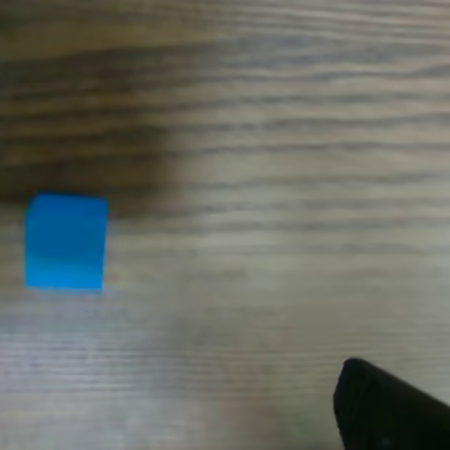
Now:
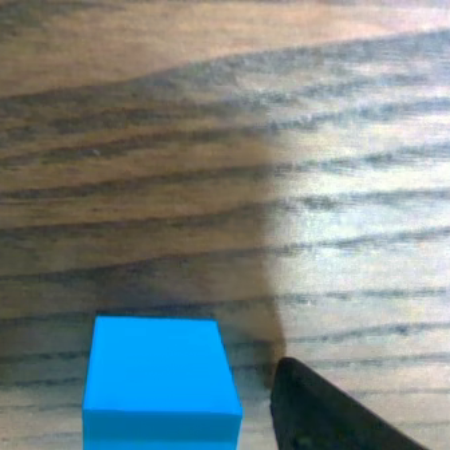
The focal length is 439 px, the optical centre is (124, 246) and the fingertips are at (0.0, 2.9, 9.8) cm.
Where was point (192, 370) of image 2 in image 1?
[85, 211]
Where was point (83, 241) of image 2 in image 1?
[29, 147]
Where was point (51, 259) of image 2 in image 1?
[11, 157]
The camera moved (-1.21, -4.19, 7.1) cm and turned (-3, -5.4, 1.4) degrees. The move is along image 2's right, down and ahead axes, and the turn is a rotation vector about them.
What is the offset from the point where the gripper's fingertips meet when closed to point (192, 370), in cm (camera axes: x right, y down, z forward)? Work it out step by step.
Match in image 1: (85, 211)
Lens distortion: small
Corrected for the turn = (85, 211) rotated by (3, 5.4, -1.4) degrees = (125, 188)
Parallax in y = 188 − 370 = -182 px
Pixels from centre = 188 − 246 = -58 px
Depth = (focal length × move down − pixels from centre × move ahead) / parallax = (439 × (-4.19) − (-58) × 7.1) / (-182) = (-1839.41 − (-411.8)) / (-182) = -1427.61 / (-182) = 7.8 cm
Right of the camera = (x − centre x) × depth / focal length = (192 − 124) × 7.8 / 439 = 1.2 cm
Down from the camera = (y − centre y) × depth / focal length = (370 − 246) × 7.8 / 439 = 2.2 cm
Offset = (right, down, depth) − fingertips = (1.2, 2.2, 7.8) − (0.0, 2.9, 9.8) = (1.2, -0.7, -2.0) cm
Between the fingers? maybe
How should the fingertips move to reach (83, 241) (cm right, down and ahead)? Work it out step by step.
Match in image 1: (29, 147)
Lens distortion: small
Corrected for the turn = (29, 147) rotated by (3, 5.4, -1.4) degrees = (68, 126)
Parallax in y = 126 − 241 = -115 px
Pixels from centre = 126 − 246 = -120 px
Depth = (focal length × move down − pixels from centre × move ahead) / parallax = (439 × (-4.19) − (-120) × 7.1) / (-115) = (-1839.41 − (-852)) / (-115) = -987.41 / (-115) = 8.6 cm
Right of the camera = (x − centre x) × depth / focal length = (83 − 124) × 8.6 / 439 = -0.8 cm
Down from the camera = (y − centre y) × depth / focal length = (241 − 246) × 8.6 / 439 = -0.1 cm
Offset = (right, down, depth) − fingertips = (-0.8, -0.1, 8.6) − (0.0, 2.9, 9.8) = (-0.8, -3.0, -1.2) cm
Between the fingers? no
